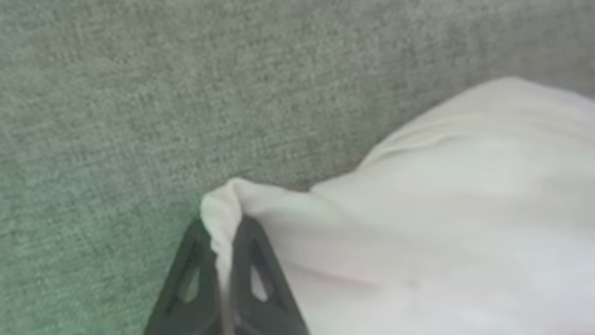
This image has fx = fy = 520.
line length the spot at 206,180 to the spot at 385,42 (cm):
4
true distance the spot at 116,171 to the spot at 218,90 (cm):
3
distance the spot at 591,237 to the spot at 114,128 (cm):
9
